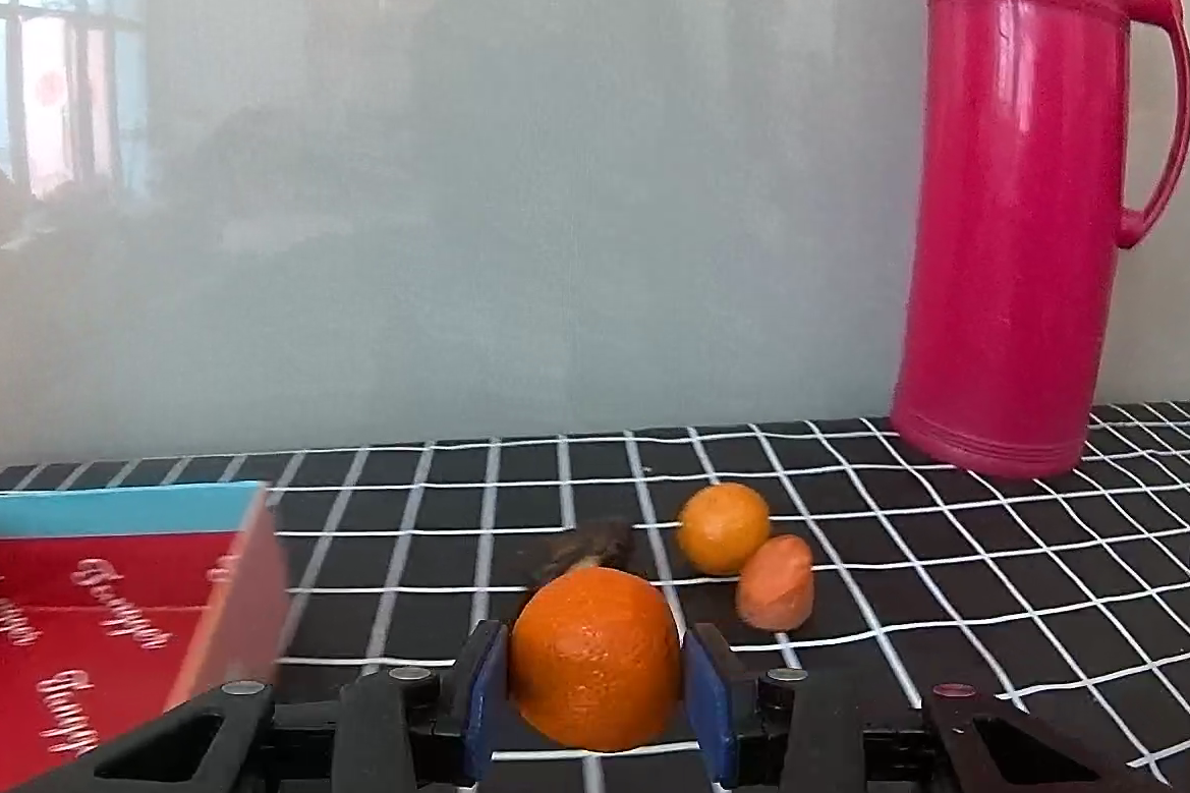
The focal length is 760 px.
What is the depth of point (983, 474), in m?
0.403
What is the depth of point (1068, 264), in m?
0.355
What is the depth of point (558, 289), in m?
0.454
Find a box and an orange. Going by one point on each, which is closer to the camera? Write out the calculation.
Box: at (18, 630), depth ≈ 25.7 cm
Orange: at (720, 525), depth ≈ 30.3 cm
Depths: 25.7 < 30.3
Answer: box
